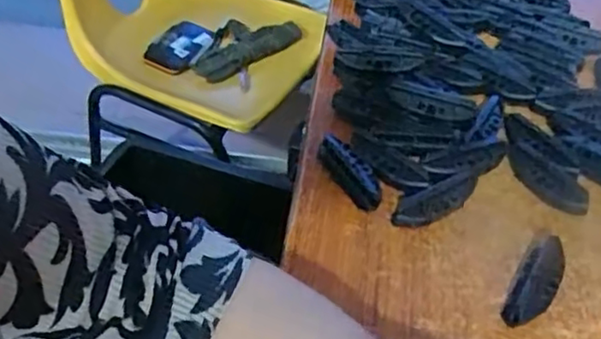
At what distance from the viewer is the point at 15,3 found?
7.560ft

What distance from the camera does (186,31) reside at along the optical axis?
1154 millimetres

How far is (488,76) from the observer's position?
1.836 feet

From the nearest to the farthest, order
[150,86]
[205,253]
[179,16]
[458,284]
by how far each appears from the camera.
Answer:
[205,253], [458,284], [150,86], [179,16]

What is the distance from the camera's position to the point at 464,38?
1.880 feet

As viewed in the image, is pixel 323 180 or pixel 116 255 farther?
pixel 323 180

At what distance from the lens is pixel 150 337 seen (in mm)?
338

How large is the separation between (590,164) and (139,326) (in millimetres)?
341

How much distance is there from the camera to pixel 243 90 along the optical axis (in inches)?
40.44

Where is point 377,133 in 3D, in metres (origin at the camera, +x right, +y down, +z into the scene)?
(0.060, -0.028, 0.510)

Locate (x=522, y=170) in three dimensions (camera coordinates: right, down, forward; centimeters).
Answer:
(16.4, 0.1, 48.5)

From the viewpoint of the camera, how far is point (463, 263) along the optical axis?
0.440m

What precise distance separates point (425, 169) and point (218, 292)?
0.636ft

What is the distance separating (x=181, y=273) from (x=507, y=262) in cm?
22.1

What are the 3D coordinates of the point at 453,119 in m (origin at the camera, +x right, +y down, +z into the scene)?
(0.116, -0.038, 0.500)

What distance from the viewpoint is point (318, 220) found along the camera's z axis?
0.460m

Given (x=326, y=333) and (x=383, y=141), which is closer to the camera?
(x=326, y=333)

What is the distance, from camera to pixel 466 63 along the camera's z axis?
1.846 feet

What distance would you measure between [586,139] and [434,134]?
0.119 meters

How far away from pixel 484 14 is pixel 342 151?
24.4 cm

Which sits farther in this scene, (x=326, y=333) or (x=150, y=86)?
(x=150, y=86)

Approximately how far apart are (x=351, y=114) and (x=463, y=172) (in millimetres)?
103

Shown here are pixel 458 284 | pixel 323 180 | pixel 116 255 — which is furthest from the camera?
pixel 323 180
